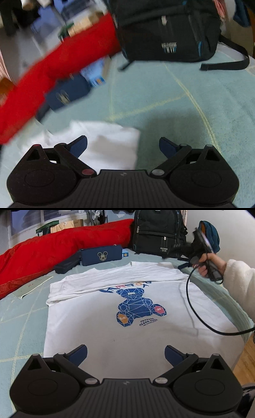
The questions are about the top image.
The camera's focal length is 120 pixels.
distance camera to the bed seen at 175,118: 0.172 m
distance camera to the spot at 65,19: 1.569 m
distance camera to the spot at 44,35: 1.708 m
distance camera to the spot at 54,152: 0.076 m
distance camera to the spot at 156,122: 0.185 m
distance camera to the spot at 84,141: 0.120 m
